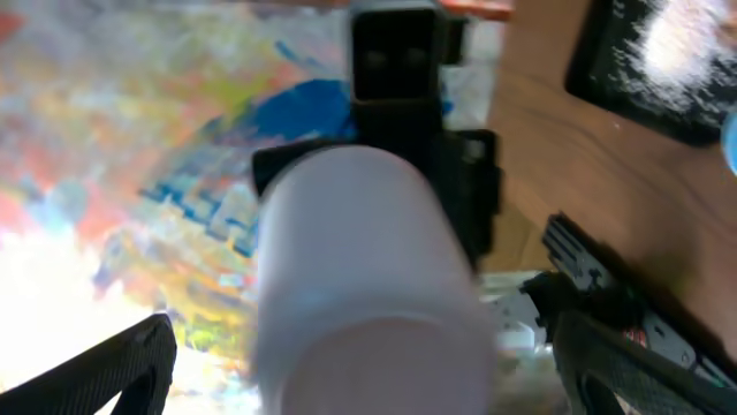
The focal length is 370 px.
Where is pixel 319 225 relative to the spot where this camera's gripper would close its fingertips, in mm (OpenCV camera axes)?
(-12, -30, 2)

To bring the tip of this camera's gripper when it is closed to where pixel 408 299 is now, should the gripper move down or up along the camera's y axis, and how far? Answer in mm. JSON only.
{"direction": "up", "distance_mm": 17}

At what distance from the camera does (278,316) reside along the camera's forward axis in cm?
7.8

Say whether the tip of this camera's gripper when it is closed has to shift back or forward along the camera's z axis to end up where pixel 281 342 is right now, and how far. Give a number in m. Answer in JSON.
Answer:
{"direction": "back", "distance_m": 0.020}

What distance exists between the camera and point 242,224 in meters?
1.00

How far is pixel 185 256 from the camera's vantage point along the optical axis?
1.03m

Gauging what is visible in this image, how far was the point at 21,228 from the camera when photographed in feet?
2.99

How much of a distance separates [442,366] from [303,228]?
4.7cm

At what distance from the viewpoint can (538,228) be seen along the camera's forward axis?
735mm

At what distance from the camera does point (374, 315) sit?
0.07m

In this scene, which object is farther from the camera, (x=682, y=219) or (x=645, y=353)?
(x=682, y=219)

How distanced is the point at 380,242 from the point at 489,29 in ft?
2.96

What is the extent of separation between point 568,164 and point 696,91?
9.03 inches

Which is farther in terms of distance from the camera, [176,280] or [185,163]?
[176,280]

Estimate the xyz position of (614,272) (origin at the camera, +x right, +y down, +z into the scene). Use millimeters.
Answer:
(358, 96, 532)

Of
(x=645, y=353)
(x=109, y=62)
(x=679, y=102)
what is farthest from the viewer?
(x=109, y=62)

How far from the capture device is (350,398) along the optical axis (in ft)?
0.24

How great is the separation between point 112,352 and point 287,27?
2.695ft

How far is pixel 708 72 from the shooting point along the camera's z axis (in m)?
0.42

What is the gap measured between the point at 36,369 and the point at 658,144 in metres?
1.66

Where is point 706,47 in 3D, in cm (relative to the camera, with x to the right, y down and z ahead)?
(38.6, -17.8, 41.9)

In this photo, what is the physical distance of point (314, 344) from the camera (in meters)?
0.07

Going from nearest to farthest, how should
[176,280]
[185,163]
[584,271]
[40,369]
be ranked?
[584,271]
[185,163]
[176,280]
[40,369]

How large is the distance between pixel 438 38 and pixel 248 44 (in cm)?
73.4

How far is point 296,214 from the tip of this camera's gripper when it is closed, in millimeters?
39

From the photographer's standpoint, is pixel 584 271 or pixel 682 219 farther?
pixel 584 271

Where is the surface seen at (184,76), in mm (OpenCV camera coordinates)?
(-387, -277, 798)
